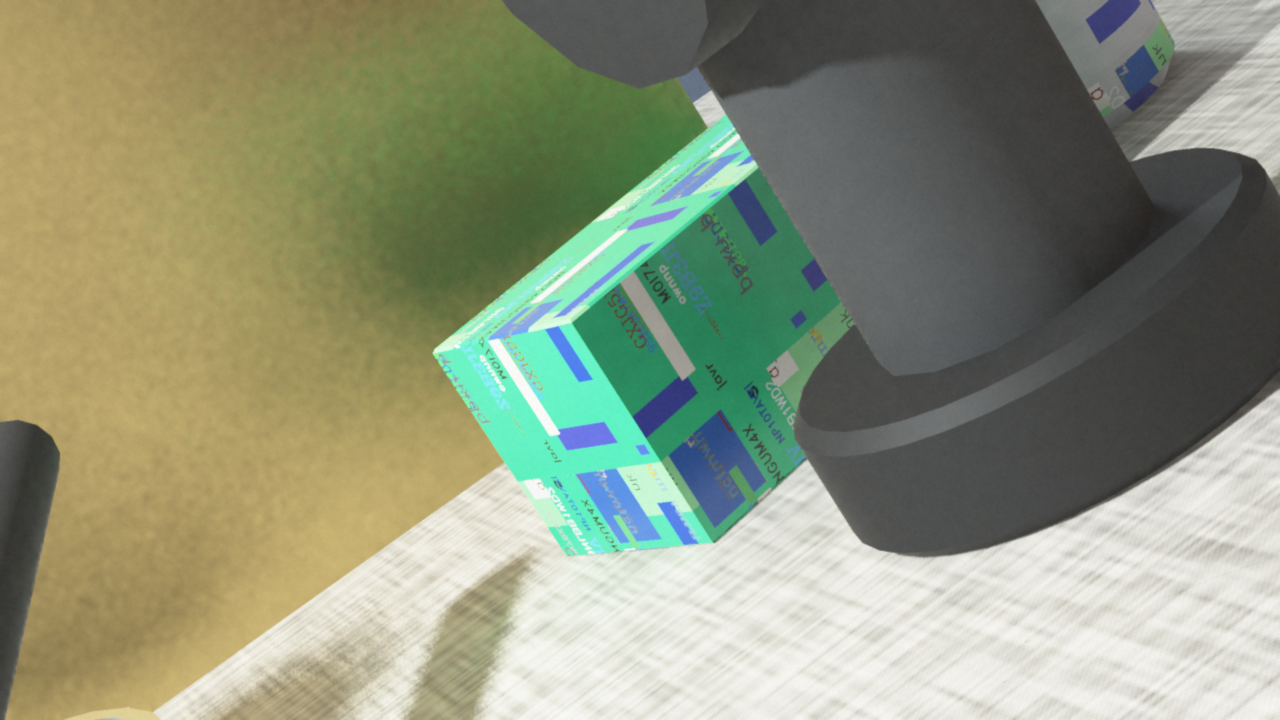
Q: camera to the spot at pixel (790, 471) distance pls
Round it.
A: The depth of the spot at pixel (790, 471) is 77cm.
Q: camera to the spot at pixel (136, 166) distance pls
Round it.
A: The camera sees the spot at pixel (136, 166) at a depth of 90cm.
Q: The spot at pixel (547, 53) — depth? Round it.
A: The camera depth at the spot at pixel (547, 53) is 94cm.
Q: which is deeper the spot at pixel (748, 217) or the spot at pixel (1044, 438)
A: Seen from the camera, of the spot at pixel (748, 217) and the spot at pixel (1044, 438) the further one is the spot at pixel (748, 217).
